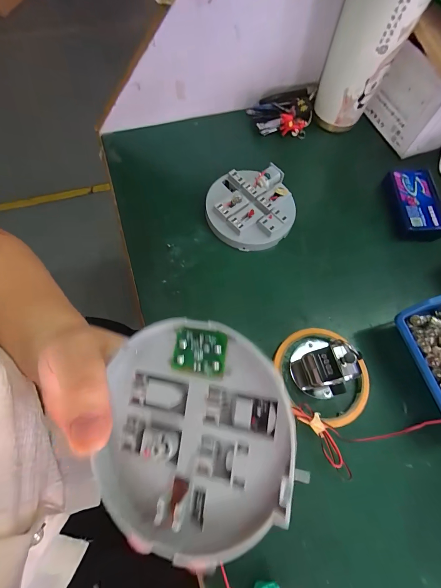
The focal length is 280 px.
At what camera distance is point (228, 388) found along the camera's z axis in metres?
0.145

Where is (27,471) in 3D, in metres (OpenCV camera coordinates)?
(-0.141, 0.130, 0.207)

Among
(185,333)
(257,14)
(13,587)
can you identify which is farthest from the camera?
(257,14)

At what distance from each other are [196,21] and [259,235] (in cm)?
23.2

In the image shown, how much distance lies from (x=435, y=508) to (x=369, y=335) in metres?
0.149

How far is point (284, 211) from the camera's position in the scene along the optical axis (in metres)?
0.321

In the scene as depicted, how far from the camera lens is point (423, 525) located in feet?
0.754

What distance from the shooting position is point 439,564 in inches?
8.71

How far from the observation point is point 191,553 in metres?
0.126

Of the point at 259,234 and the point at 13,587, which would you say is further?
the point at 259,234

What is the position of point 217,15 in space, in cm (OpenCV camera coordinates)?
(-0.3, -29.3, 29.8)

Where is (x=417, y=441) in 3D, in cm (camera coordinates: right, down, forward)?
(17.8, 13.4, 25.6)

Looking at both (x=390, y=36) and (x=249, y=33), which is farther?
(x=249, y=33)

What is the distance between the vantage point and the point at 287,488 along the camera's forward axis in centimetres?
11.7

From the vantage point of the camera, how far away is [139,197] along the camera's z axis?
1.097 feet

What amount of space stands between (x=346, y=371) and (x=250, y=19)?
385mm

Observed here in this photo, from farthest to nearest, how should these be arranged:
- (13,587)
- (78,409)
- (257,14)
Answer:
(257,14)
(13,587)
(78,409)

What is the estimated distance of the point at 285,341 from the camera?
0.921ft

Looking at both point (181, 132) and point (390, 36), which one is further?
point (181, 132)

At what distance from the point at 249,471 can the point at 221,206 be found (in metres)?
0.259

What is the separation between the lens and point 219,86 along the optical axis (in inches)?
14.82

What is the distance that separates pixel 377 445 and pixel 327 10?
474mm

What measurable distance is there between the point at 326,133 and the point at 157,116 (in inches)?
9.54
